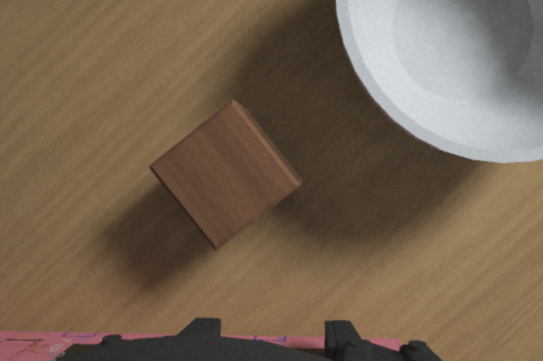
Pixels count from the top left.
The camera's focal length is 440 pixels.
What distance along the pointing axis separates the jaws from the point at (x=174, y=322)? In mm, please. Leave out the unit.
20
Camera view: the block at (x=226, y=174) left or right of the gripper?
left
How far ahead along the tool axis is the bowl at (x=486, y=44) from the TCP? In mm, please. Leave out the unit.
12
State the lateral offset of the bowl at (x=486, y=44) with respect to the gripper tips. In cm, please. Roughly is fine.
7 right
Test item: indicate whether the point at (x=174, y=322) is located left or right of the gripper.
left
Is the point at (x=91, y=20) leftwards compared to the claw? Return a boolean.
True
